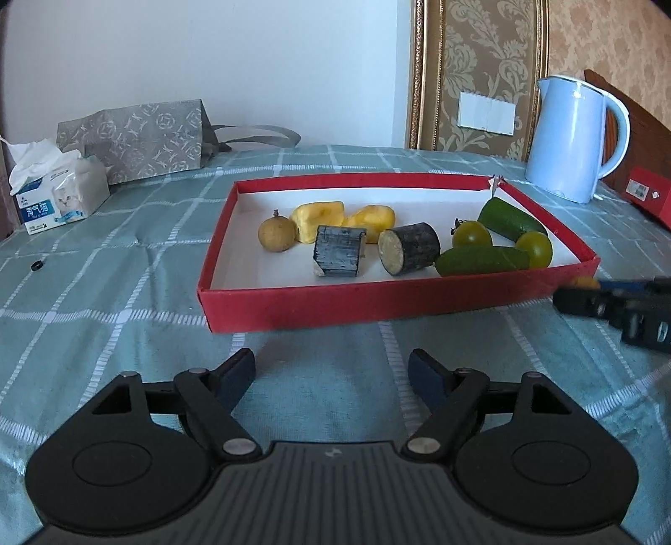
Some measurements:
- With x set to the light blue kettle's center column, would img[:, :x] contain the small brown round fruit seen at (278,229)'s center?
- Yes
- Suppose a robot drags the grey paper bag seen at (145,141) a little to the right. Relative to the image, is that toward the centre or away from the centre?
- Toward the centre
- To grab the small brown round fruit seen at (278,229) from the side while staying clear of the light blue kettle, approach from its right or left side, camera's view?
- Left
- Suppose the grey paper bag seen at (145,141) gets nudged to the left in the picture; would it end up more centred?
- No
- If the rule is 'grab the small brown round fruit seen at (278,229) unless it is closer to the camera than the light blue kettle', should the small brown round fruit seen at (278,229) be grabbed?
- No
